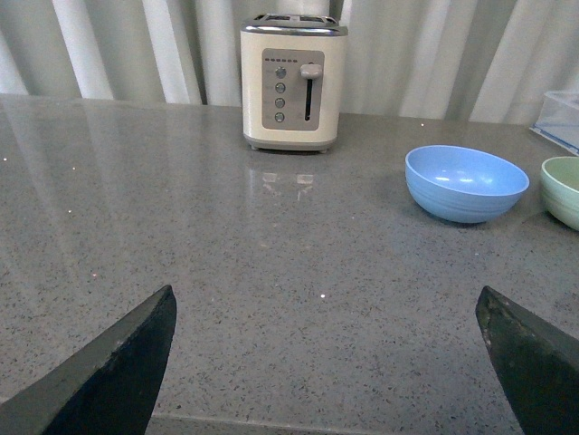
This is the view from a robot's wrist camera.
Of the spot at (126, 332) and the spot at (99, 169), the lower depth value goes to the spot at (126, 332).
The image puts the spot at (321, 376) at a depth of 0.24 m.
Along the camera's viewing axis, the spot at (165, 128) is 0.66 m out.
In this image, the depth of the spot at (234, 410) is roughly 0.22 m.
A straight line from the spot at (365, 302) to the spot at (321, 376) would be 0.08 m long.
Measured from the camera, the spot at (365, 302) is 0.30 m away.
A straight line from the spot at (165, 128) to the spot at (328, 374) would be 0.56 m long.
